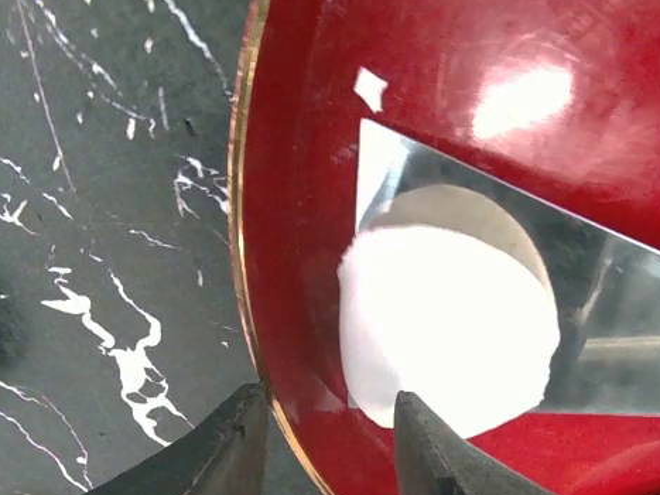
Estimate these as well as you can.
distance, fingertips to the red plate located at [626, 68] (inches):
3.8
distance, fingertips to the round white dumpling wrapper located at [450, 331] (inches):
1.3
